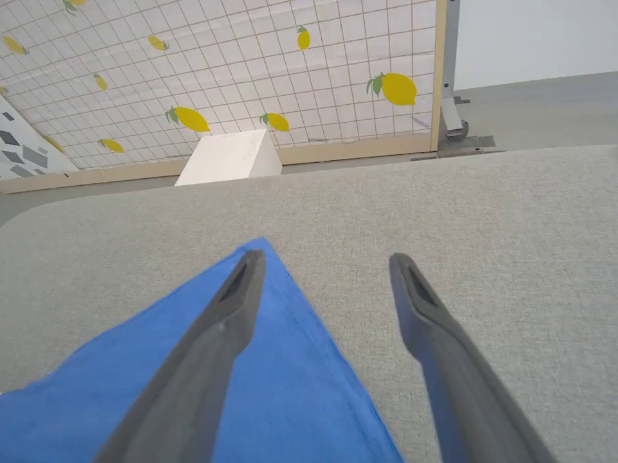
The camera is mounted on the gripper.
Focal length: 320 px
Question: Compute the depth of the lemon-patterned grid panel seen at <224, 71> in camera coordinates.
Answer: Roughly 31.8 inches.

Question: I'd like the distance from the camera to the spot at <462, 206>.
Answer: Roughly 12.6 inches.

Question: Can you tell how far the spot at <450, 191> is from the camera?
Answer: Roughly 13.4 inches.

